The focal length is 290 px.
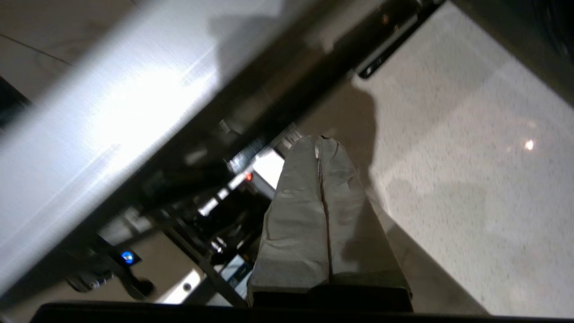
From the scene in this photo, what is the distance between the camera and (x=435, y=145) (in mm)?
350

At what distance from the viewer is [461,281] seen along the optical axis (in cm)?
35.8

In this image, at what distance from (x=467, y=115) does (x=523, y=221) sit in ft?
0.493

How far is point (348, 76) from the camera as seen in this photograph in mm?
351

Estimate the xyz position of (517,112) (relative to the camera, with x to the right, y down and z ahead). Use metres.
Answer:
(0.278, -0.060, 0.346)

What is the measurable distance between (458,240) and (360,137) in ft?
0.580

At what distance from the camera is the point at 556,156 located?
13.68 inches

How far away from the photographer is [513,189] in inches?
13.82

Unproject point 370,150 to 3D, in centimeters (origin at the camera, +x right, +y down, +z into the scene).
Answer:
(10.0, -1.4, 35.4)

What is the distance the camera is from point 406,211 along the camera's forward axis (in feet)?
1.166

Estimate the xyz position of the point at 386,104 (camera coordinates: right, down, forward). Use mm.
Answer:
(119, -70, 349)

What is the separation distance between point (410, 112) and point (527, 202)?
7.21 inches

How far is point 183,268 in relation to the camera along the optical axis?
0.381 m

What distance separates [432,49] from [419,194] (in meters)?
0.177

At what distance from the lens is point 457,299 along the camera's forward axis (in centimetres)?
36.9

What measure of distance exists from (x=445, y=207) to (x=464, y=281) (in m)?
0.098

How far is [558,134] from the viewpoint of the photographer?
0.347m
